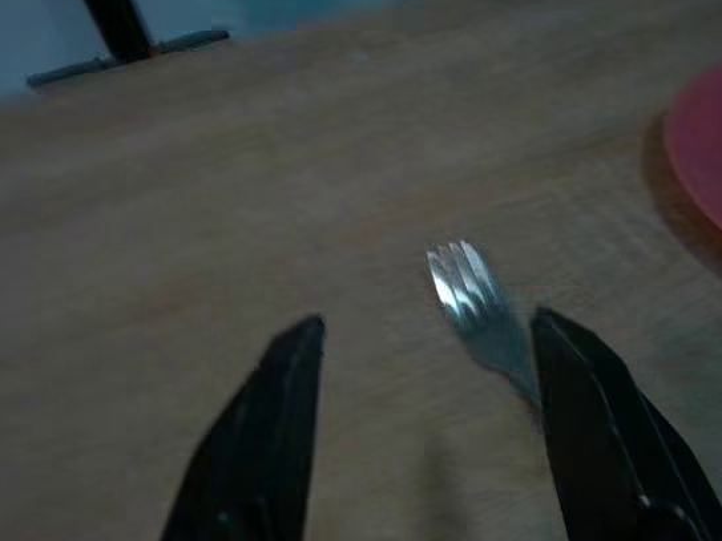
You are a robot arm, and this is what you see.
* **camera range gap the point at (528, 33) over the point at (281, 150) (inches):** 2
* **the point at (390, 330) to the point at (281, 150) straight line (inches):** 5
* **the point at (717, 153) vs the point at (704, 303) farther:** point at (717, 153)
